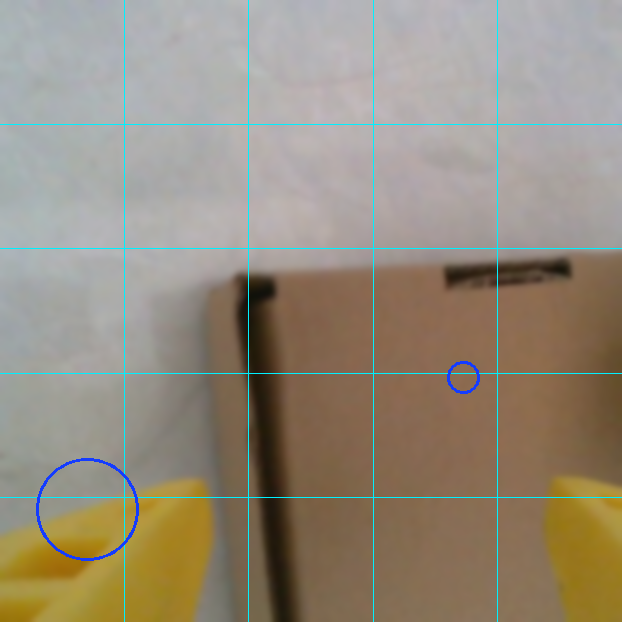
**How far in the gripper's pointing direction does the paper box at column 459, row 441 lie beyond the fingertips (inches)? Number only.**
2.0

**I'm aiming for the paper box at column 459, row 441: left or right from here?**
right

